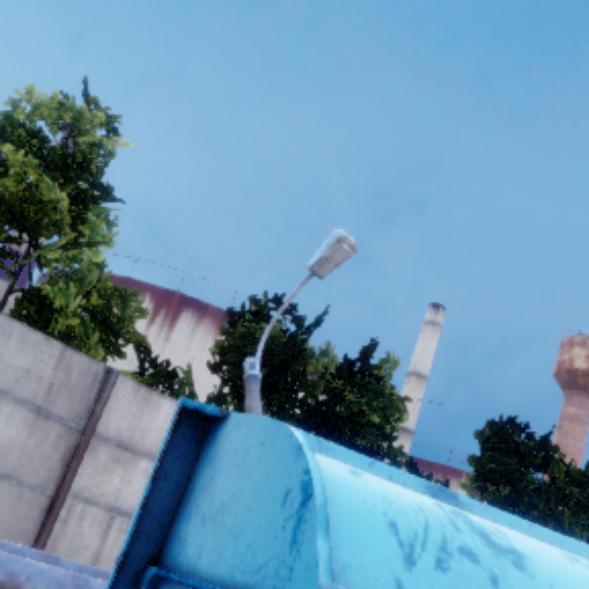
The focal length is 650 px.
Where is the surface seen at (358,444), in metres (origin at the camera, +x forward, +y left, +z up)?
(18.18, -1.73, -4.33)

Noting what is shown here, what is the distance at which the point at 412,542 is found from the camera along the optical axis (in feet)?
10.3

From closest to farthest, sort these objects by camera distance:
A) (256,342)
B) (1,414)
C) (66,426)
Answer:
1. (1,414)
2. (66,426)
3. (256,342)

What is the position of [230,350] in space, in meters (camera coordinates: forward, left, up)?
(14.64, 1.51, -1.37)

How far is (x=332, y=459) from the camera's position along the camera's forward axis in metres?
3.88

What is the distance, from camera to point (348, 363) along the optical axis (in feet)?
57.5

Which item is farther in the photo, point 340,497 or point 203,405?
point 203,405

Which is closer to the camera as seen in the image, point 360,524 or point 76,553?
point 360,524

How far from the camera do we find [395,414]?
56.1ft

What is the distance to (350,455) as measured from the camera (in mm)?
4019

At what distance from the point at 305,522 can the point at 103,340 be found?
487 inches

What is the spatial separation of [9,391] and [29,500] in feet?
4.79

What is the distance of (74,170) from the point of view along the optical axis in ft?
48.4

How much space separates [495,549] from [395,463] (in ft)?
49.2

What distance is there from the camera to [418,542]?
3.17 meters

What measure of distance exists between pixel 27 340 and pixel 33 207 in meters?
6.98

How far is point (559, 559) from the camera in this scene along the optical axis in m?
3.74

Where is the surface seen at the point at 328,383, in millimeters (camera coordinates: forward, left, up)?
(17581, -829, -2517)

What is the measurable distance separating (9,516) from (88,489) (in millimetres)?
1151

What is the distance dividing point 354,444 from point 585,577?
14.8 m

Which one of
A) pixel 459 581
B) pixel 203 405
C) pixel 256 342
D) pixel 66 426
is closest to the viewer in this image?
pixel 459 581

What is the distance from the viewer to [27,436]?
8043 millimetres

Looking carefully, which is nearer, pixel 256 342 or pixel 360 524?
pixel 360 524
